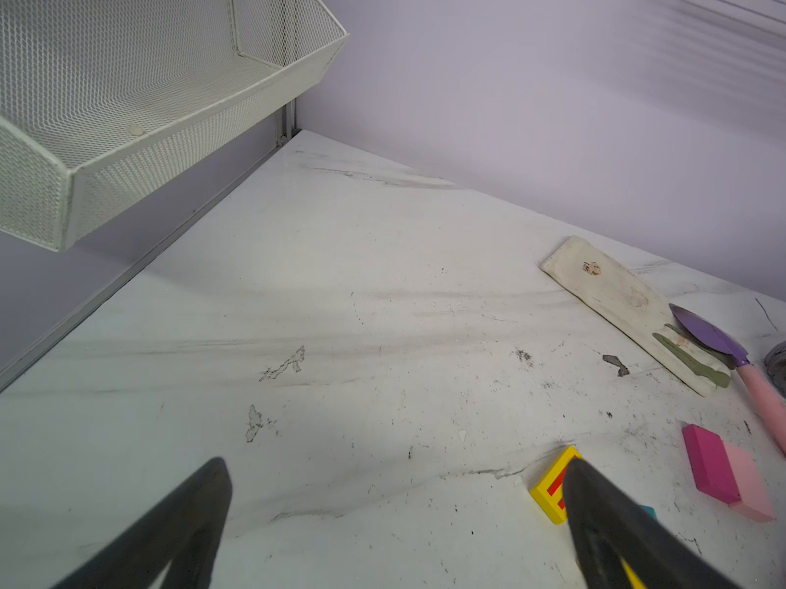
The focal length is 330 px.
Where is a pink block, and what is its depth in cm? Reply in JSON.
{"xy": [714, 479], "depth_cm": 31.0}
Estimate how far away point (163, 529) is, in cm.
7.0
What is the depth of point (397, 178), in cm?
56.1
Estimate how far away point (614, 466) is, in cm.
31.2
